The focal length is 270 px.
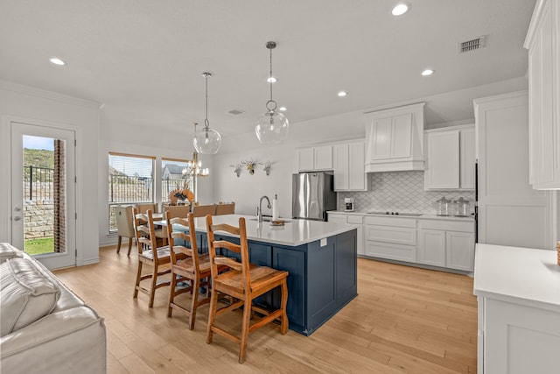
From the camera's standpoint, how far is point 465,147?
13.6 ft

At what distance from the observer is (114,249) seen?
19.0ft

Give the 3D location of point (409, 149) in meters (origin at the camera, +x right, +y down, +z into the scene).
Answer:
(2.18, -0.63, 4.50)

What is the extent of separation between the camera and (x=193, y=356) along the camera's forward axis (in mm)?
2074

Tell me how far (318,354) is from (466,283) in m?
2.76

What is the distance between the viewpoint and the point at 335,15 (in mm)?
2342

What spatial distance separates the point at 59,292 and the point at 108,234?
5.68 metres

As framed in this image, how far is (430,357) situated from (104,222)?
21.2 feet

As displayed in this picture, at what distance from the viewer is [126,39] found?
8.79ft

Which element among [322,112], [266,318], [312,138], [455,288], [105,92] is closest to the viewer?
[266,318]

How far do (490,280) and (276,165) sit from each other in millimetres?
5912

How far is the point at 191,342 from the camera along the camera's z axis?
2254mm

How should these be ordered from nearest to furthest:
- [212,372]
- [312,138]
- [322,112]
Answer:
1. [212,372]
2. [322,112]
3. [312,138]

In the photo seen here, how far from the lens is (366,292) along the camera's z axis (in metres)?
3.36

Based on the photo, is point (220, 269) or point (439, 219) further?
point (439, 219)

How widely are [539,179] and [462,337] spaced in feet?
4.94

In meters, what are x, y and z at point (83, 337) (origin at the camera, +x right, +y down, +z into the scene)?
(-0.80, 0.61, 1.09)

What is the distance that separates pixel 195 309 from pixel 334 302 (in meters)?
1.38

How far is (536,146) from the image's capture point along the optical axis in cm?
175

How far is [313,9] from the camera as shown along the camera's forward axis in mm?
2260

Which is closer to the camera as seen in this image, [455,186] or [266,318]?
[266,318]

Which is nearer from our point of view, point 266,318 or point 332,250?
point 266,318

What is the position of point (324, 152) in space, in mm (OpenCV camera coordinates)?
(940, -726, 5695)
